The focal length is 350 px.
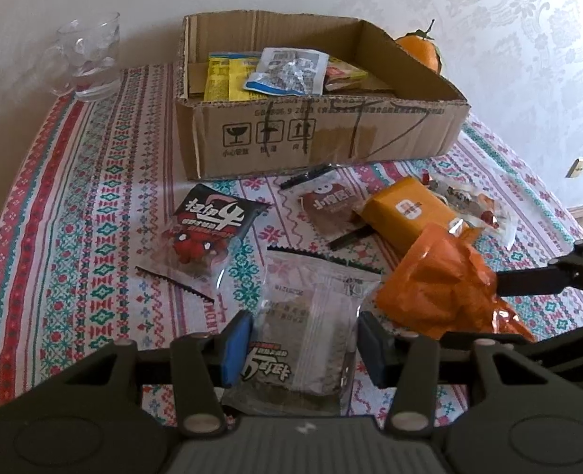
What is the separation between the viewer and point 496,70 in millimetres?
575

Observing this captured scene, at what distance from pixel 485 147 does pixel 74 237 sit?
435 mm

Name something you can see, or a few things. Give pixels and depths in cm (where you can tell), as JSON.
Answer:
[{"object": "small brown packet", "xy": [327, 206], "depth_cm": 26.0}, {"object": "yellow packet", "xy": [225, 76], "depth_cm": 34.1}, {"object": "silver-and-blue packet", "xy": [289, 71], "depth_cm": 33.7}, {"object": "table", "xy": [49, 211], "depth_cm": 23.6}, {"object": "glass mug", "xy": [90, 55]}, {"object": "open cardboard box", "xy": [310, 140], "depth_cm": 26.7}]

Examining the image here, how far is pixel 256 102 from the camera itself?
0.229 metres

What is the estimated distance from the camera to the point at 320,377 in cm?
13.1

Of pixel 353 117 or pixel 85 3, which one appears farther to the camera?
pixel 85 3

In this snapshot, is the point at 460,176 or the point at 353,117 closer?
the point at 353,117

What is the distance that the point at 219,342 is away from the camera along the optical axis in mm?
106

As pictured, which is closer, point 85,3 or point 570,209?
point 85,3

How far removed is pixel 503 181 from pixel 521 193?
0.024 metres

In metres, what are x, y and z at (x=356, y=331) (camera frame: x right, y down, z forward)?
(0.027, 0.039, 0.141)

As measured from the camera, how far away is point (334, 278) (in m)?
0.159

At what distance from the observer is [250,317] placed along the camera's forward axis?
142 millimetres

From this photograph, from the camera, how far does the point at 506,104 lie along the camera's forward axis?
25.62 inches

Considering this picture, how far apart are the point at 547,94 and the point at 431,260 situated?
80.3cm

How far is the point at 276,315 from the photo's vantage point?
14.6 cm

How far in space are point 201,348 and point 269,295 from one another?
0.059 meters

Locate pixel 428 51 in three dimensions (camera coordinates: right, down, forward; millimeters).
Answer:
(188, -258, 418)
